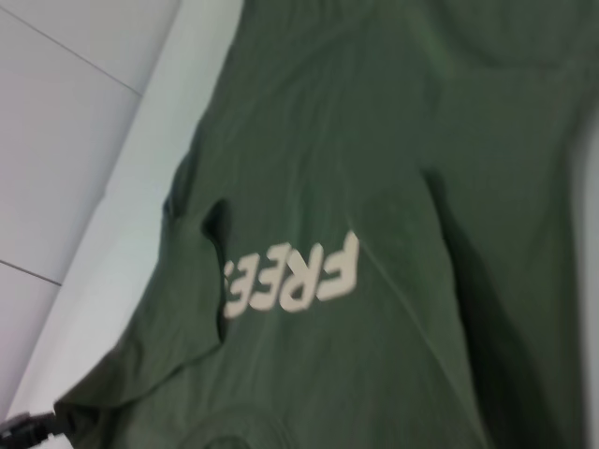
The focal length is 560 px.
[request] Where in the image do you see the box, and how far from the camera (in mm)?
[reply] No box in view, so I can't say.
[request] Distance, the spot at (374, 436) to the spot at (228, 341) (mm)? Use a full sentence.
[reply] The real-world distance between the spot at (374, 436) and the spot at (228, 341) is approximately 182mm.
